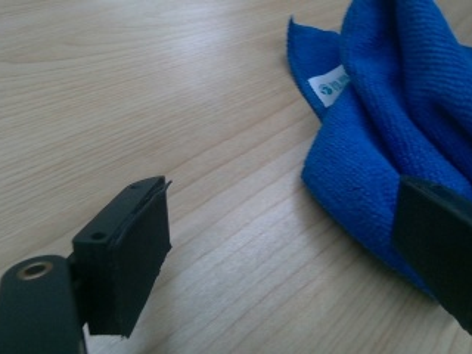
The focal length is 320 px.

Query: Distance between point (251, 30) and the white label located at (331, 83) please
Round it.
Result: approx. 0.06m
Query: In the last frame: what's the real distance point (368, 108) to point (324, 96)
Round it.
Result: approx. 0.03m
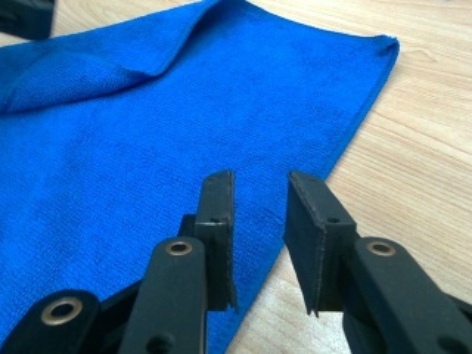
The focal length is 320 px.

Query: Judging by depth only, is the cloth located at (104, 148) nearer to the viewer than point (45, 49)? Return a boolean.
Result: true
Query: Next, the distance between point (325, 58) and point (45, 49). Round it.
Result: approx. 0.20m
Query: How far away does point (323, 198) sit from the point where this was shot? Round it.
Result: approx. 0.09m
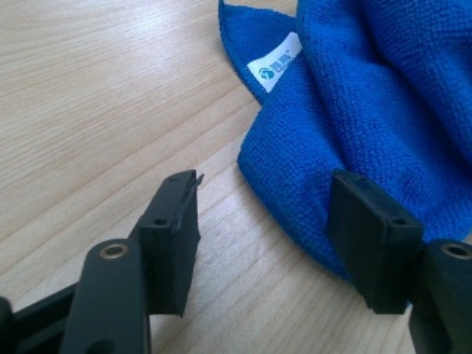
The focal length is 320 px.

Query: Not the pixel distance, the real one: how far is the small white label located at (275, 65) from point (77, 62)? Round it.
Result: approx. 0.10m
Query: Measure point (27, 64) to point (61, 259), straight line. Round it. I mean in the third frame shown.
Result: approx. 0.10m
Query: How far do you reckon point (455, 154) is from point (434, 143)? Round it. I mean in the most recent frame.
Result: approx. 0.01m
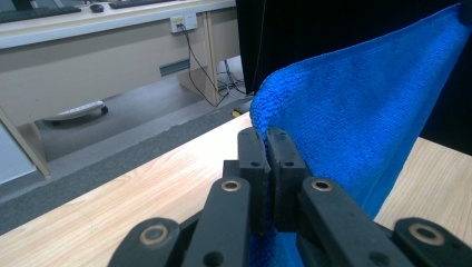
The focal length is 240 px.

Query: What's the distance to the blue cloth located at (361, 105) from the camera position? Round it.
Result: approx. 0.17m
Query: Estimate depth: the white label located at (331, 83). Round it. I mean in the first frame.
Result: approx. 0.18m
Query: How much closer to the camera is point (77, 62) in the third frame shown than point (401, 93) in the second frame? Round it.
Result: 0.04m
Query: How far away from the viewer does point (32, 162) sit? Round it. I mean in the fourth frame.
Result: approx. 1.23m
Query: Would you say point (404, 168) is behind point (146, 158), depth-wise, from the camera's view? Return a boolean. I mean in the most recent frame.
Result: false
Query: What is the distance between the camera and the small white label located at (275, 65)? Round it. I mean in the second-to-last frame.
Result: approx. 0.17m
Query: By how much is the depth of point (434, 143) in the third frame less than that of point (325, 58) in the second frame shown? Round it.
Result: 0.07m
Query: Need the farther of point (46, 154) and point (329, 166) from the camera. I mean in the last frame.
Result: point (46, 154)
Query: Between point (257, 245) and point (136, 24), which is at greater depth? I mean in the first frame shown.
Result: point (136, 24)
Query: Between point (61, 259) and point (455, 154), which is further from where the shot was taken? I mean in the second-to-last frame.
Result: point (455, 154)
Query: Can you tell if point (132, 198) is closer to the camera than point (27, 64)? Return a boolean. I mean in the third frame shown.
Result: true
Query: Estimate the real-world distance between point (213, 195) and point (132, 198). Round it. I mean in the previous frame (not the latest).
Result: approx. 0.03m
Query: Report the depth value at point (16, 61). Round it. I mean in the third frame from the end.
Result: approx. 0.22m
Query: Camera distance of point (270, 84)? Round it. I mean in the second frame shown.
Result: approx. 0.20m
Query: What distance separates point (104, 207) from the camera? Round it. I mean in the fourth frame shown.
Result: approx. 0.40m
